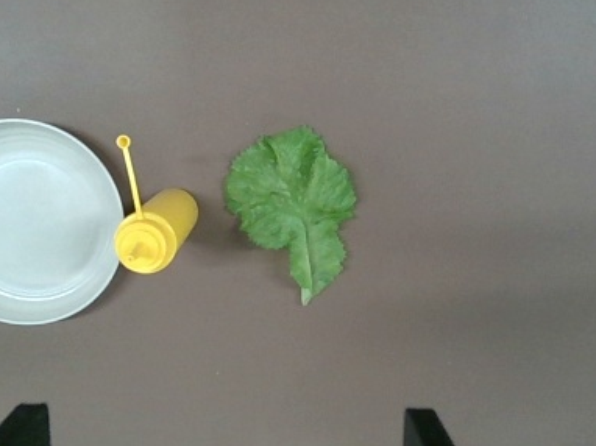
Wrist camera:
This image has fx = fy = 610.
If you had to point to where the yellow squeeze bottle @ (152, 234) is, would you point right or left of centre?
left
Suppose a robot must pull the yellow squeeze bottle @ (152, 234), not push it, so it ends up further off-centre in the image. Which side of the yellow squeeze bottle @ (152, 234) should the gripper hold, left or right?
left
